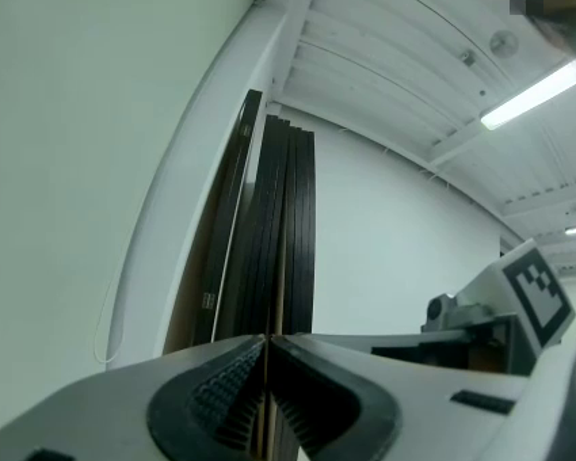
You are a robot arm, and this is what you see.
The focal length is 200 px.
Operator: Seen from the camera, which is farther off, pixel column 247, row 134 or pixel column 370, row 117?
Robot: Pixel column 370, row 117.
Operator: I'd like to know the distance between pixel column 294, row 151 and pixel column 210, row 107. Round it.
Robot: 44 cm.
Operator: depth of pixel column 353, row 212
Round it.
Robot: 205 cm.
